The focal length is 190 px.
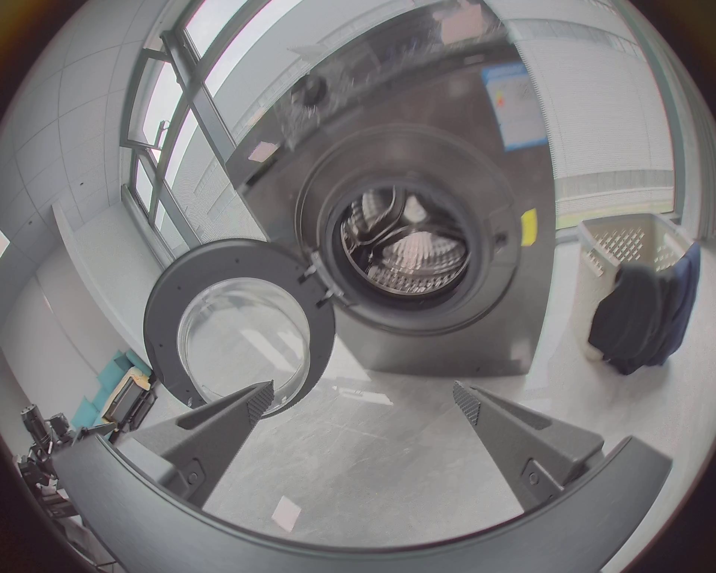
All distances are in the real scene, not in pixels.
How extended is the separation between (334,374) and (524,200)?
855 millimetres

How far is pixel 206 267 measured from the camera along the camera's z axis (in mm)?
312

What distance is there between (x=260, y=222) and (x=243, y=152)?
16.9 centimetres

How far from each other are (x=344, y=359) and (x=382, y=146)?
823mm

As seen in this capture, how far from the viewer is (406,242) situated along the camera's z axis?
64.6 centimetres

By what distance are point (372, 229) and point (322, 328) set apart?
394mm

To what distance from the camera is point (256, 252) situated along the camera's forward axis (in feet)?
1.182

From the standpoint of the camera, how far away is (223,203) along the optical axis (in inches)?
56.33

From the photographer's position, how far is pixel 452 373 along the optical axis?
1.774 ft

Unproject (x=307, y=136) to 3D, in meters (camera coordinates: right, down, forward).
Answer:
(-0.083, -0.244, 0.262)

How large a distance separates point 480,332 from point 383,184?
374 mm

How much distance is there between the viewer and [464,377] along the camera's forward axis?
533 millimetres

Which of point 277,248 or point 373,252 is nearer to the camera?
point 277,248

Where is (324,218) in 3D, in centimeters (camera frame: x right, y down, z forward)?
(-6.6, -13.4, 36.7)

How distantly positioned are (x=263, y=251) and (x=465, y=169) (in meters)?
0.381

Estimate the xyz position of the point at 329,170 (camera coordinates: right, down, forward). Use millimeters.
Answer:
(-48, -195, 297)

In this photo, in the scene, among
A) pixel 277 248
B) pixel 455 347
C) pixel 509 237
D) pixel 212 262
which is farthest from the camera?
pixel 455 347

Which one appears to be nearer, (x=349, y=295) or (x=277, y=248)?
(x=277, y=248)

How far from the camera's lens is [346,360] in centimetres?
84.4

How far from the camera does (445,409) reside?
493mm

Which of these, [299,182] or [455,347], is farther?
[455,347]

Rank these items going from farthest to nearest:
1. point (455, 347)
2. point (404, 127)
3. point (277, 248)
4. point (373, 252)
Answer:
point (373, 252), point (455, 347), point (277, 248), point (404, 127)

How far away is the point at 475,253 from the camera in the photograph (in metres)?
0.297
